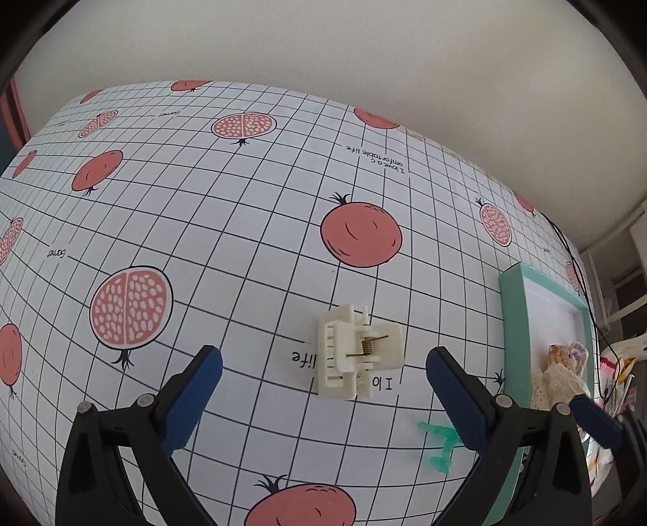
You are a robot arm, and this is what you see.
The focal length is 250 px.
What is the distance between the camera and the spot at (533, 245), in inches? -> 10.3 in
What is the distance between the camera and the mint-rimmed white tray at (510, 319), in inches? -> 7.0 in
What is the distance between the camera and the green hair clip at (449, 435), in inches? -> 5.3 in
What is the distance between the camera and the spot at (328, 286), in inches? -> 6.5 in
What is the distance between the camera and the spot at (161, 313), in inches? -> 5.2 in
